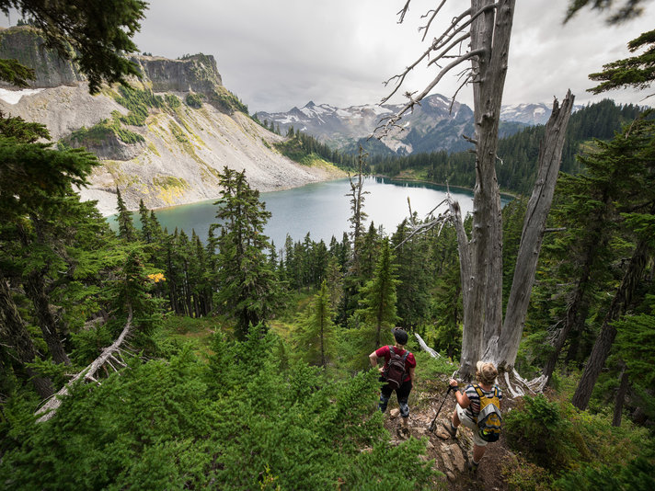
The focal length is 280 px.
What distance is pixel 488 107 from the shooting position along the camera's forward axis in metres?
4.11

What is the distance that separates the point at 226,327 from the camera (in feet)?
96.3

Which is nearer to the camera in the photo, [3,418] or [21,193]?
[21,193]

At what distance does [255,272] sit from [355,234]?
28.0 feet

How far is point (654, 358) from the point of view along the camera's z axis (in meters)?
3.25

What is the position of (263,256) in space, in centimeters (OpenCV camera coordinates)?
(-340, 61, 1446)

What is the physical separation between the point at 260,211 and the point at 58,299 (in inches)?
334

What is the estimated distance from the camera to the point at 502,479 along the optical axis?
4.02 m

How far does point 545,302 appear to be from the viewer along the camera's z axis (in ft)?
55.4

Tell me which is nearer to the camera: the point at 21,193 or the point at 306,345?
the point at 21,193

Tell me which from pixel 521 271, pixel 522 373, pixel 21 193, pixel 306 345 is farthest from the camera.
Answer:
pixel 522 373

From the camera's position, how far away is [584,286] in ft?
33.8

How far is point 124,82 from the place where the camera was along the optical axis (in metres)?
3.68

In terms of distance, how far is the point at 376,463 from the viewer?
10.0 feet

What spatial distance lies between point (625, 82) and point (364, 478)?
9.22m

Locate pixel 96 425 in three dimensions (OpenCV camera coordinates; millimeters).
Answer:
(-2255, 1748, 2608)

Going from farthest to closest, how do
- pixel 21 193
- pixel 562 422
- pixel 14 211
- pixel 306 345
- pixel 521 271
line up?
pixel 306 345
pixel 521 271
pixel 562 422
pixel 14 211
pixel 21 193

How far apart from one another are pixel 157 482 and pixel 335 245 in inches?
1940

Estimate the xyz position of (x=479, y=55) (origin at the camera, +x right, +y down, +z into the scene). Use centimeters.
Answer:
(211, -266, 402)

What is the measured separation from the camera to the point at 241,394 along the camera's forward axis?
11.9 ft

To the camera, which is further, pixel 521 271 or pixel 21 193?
pixel 521 271

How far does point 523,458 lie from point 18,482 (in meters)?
5.86

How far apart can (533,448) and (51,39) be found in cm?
866
